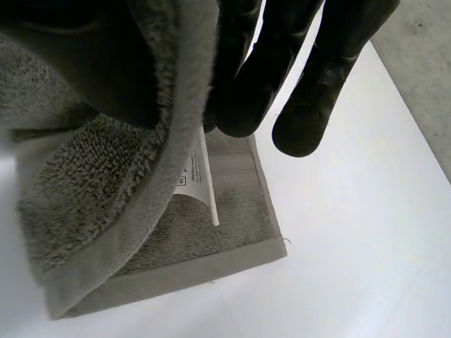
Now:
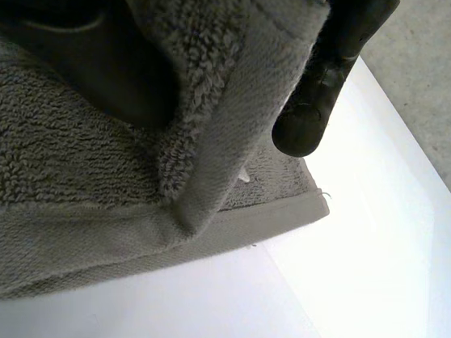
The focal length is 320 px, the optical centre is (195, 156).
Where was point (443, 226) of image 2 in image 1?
[443, 263]
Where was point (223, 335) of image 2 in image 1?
[163, 332]
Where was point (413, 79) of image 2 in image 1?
[445, 110]
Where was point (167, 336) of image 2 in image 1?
[123, 327]
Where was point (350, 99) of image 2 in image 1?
[355, 136]
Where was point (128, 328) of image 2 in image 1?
[98, 319]
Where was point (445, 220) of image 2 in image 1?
[450, 257]
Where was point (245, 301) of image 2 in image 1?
[186, 312]
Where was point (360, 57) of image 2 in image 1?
[392, 83]
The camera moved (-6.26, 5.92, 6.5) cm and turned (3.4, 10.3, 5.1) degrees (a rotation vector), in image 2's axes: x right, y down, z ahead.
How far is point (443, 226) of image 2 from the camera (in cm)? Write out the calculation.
Match in image 1: (443, 263)
Lens distortion: small
Corrected for the turn = (443, 263) rotated by (-3.4, -10.3, -5.1) degrees = (373, 253)
Shift in x = 373 - 443 = -70 px
Pixels from centre = 373 - 195 = 178 px
Depth = (focal length · move right - pixels from centre · move ahead) / shift = (320 · (-6.26) - 178 · 6.5) / (-70) = (-2003.2 - 1157) / (-70) = -3160.2 / (-70) = 45.1 cm
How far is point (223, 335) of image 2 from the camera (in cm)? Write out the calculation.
Match in image 1: (163, 332)
Lens distortion: small
Corrected for the turn = (163, 332) rotated by (-3.4, -10.3, -5.1) degrees = (119, 369)
Shift in x = 119 - 223 = -104 px
Pixels from centre = 119 - 195 = -76 px
Depth = (focal length · move right - pixels from centre · move ahead) / shift = (320 · (-6.26) - (-76) · 6.5) / (-104) = (-2003.2 - (-494)) / (-104) = -1509.2 / (-104) = 14.5 cm
